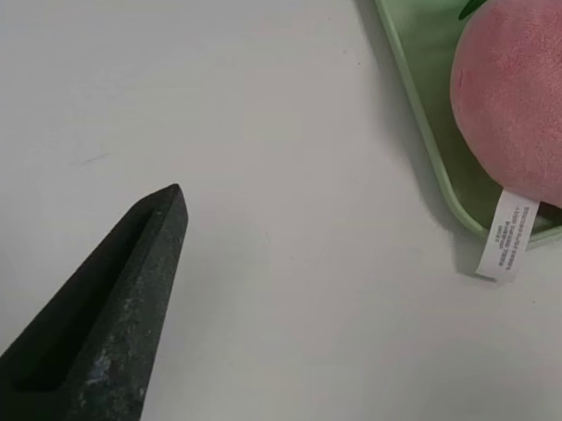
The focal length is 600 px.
(1) is the camera less than 5 inches away from the point at [4, 186]
Reply YES or NO.
Solution: NO
(2) depth from camera for the point at [282, 390]
(in inches) Round it.
Solution: 10
(3) Find the real distance, not the image one, between the point at [125, 49] and the point at [408, 144]. (in inches) Round it.
Solution: 6
(4) Where along the depth axis is the point at [125, 49], counting from the camera in inches? Round it.
Solution: 12
(5) Is the point at [126, 117] less than 20 inches away from where the picture was taken? Reply YES or NO.
Solution: YES
